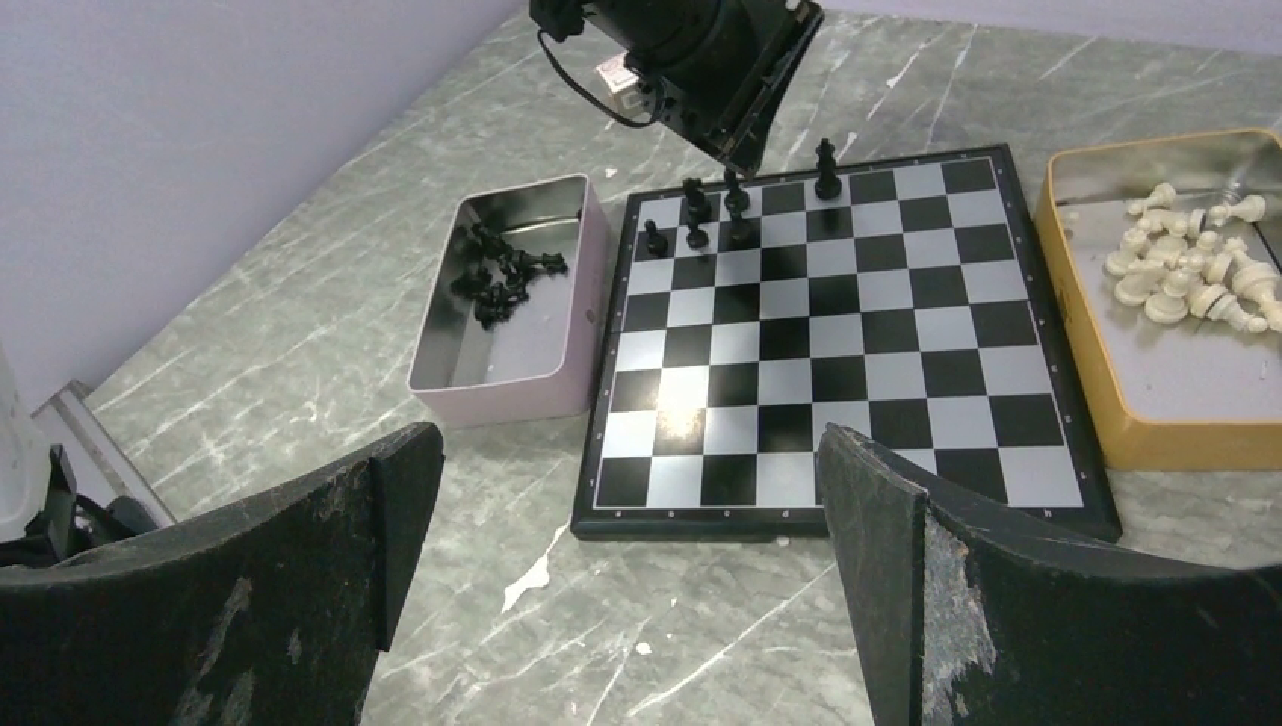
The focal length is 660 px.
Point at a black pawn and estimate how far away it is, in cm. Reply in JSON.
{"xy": [830, 185], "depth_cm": 46.9}
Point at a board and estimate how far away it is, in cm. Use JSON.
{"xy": [870, 321], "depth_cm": 40.6}
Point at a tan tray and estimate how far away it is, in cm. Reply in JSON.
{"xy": [1181, 381], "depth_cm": 35.0}
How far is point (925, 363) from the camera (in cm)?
38.0
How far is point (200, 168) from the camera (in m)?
0.64
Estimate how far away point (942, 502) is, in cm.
9.4
